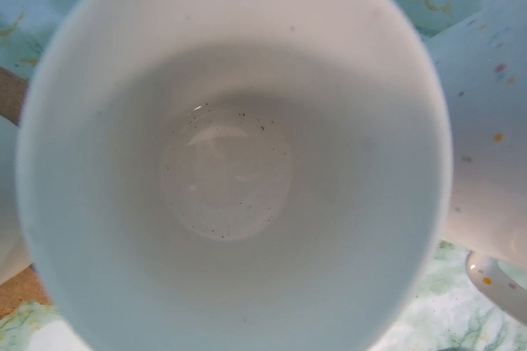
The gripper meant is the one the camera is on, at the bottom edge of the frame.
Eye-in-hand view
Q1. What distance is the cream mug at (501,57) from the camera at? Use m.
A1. I'd say 0.07 m.

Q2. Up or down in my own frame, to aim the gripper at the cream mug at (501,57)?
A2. Shift up.

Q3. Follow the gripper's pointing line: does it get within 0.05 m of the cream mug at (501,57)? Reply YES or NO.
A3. NO

